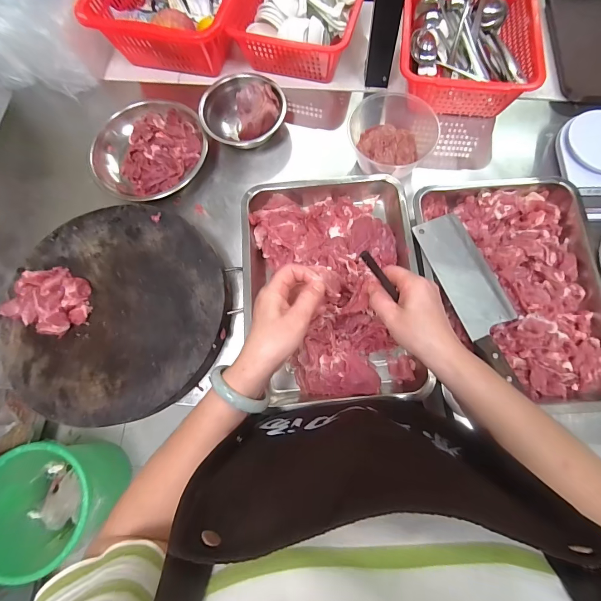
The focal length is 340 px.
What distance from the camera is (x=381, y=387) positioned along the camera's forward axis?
1.647ft

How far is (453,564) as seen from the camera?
7.06 inches

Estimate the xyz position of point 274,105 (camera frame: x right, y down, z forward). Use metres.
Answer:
(-0.048, -0.372, 0.627)

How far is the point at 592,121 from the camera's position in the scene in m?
0.517

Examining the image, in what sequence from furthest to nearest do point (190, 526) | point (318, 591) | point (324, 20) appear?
point (324, 20)
point (190, 526)
point (318, 591)

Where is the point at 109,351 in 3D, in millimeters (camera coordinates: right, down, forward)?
(-274, 72, 515)

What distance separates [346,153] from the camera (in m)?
0.679

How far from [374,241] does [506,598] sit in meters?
0.428

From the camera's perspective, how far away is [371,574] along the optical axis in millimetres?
183

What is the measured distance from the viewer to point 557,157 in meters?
0.553

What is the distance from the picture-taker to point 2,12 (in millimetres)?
521

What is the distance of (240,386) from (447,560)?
210 mm

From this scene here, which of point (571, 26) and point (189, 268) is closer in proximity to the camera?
point (189, 268)

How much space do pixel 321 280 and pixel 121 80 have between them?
0.651 m

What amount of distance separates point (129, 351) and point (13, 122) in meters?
0.554

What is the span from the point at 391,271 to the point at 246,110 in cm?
45.1

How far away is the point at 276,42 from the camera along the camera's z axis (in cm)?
57.1

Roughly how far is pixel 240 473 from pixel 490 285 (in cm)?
40.8

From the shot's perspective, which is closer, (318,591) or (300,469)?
(318,591)

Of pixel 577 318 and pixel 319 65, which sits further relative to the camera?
pixel 319 65

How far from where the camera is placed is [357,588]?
0.179 m

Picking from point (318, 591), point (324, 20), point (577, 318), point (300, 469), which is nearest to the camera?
point (318, 591)

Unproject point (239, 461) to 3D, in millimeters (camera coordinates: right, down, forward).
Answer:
(-47, 127, 283)
